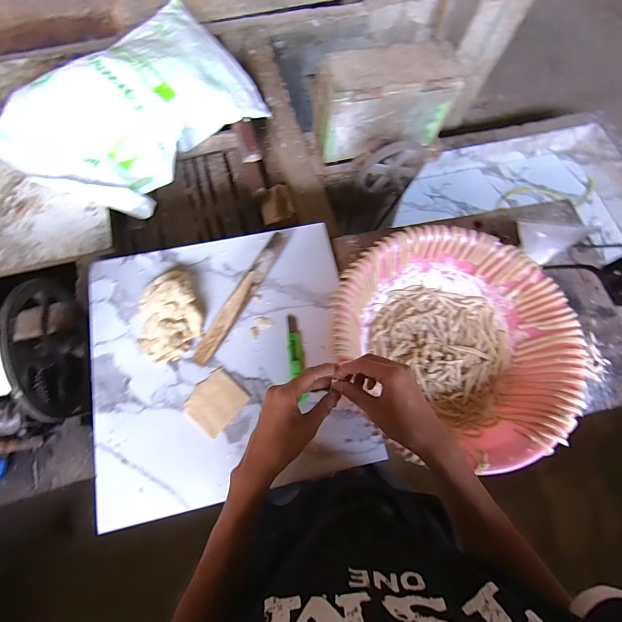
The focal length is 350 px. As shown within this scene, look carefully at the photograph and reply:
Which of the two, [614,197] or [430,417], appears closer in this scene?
[430,417]

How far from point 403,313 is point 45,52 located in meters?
1.49

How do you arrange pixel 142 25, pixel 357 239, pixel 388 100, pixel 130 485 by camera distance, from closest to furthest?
pixel 130 485, pixel 357 239, pixel 388 100, pixel 142 25

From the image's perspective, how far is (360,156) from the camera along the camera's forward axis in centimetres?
104.8

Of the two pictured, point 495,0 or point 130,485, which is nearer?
point 130,485

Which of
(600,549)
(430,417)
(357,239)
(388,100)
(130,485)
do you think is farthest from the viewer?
(600,549)

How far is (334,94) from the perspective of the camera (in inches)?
33.33

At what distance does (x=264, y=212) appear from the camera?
120.7 centimetres

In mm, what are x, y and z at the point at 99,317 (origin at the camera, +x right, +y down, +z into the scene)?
(-417, 13, 686)

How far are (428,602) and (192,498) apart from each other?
427 mm

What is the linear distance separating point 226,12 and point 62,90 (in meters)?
0.76

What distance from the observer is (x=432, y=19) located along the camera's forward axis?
154.8 centimetres

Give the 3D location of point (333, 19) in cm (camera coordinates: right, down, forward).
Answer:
(9.1, -117.6, 140.2)

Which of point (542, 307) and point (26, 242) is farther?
point (26, 242)

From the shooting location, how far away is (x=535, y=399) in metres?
0.61

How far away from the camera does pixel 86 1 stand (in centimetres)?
114.1

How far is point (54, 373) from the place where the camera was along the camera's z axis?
0.65 m

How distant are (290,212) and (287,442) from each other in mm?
953

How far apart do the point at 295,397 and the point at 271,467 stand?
0.08 m

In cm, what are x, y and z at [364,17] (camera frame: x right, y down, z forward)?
(22.1, -121.4, 143.7)

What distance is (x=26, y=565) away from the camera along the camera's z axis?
124.6 centimetres

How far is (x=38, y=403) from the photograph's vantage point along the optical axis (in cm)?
61.9

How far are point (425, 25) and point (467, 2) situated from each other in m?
0.20
